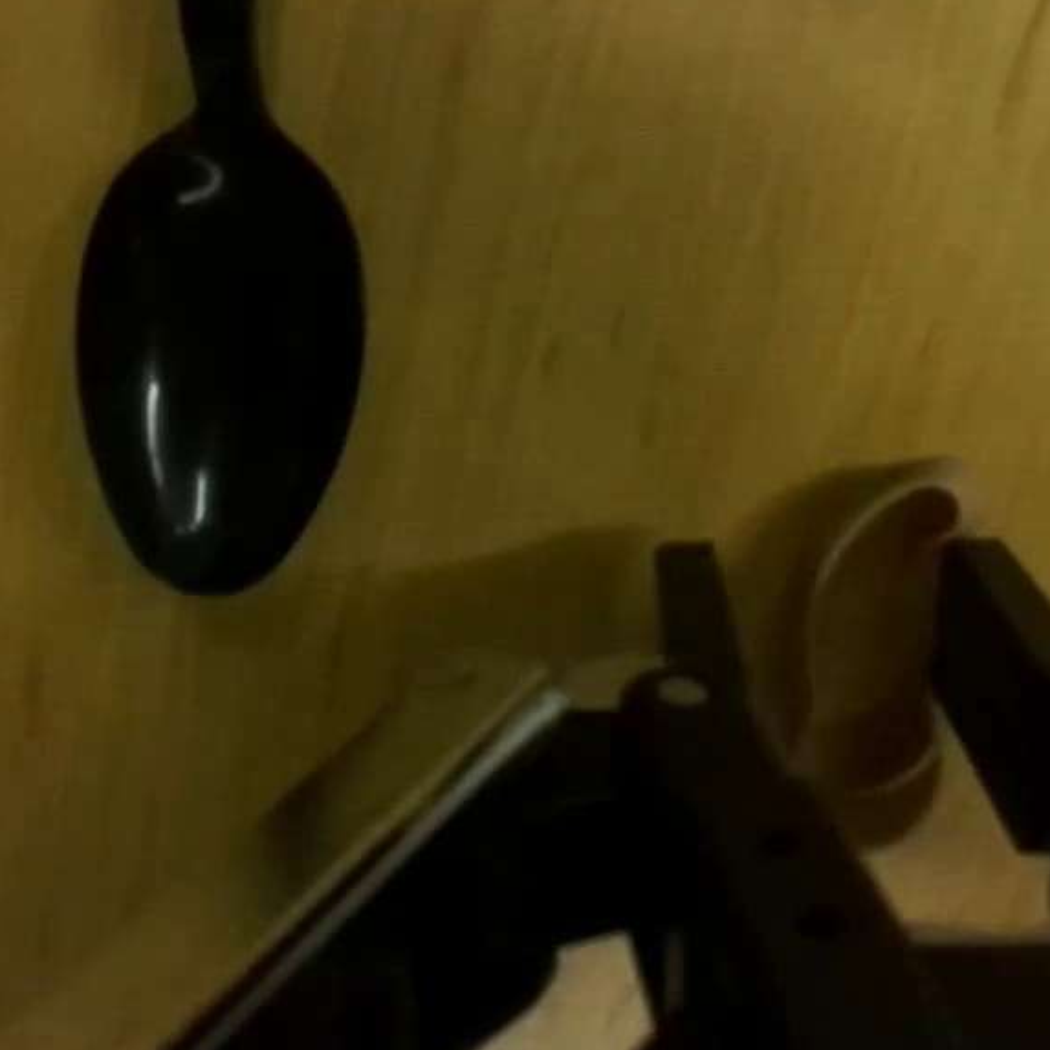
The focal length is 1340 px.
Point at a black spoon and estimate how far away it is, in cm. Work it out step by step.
Position in the image: (222, 306)
Endpoints: (98, 213), (345, 213)
Apparent size = 345 - 98 = 247 px
Actual size: about 2.9 cm
Distance = focal length * actual size / apparent size = 1340 * 2.9 / 247 = 15.7 cm
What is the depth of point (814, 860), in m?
0.094
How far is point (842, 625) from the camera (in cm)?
18.5
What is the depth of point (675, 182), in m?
0.167
